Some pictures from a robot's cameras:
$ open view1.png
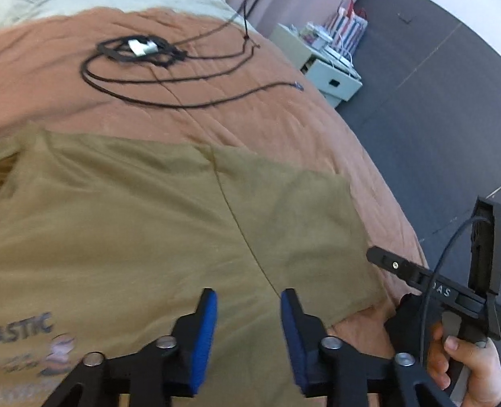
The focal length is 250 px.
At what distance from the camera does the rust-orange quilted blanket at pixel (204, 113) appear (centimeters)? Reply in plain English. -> I'd say 26.7 centimeters.
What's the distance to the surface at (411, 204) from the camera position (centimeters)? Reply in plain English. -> The camera is 107.7 centimeters from the surface at (411, 204).
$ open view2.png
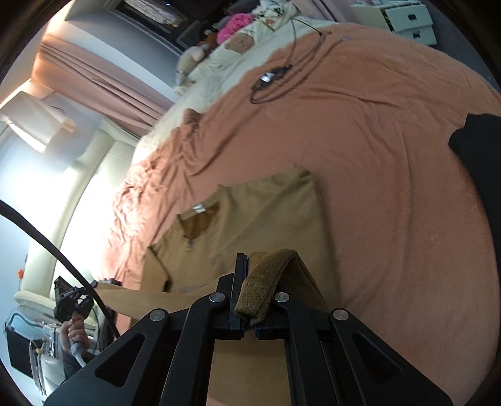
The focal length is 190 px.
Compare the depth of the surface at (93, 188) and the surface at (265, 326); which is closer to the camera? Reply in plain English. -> The surface at (265, 326), by the look of it.
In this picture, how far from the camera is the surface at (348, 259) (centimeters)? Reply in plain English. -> About 20.0 centimeters from the camera.
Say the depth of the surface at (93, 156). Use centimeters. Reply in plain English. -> Looks like 117.2 centimeters.
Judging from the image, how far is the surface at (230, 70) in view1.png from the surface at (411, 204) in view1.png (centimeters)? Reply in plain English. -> The distance is about 114.7 centimeters.
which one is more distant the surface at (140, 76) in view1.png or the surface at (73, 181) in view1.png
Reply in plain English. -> The surface at (140, 76) in view1.png is the more distant one.
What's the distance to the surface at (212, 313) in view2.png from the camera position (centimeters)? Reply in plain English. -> Somewhere near 7.6 centimeters.
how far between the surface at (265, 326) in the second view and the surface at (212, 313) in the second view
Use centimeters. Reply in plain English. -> Looks like 2.3 centimeters.
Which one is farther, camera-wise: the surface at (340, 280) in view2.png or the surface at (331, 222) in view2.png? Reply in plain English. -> The surface at (331, 222) in view2.png is farther.
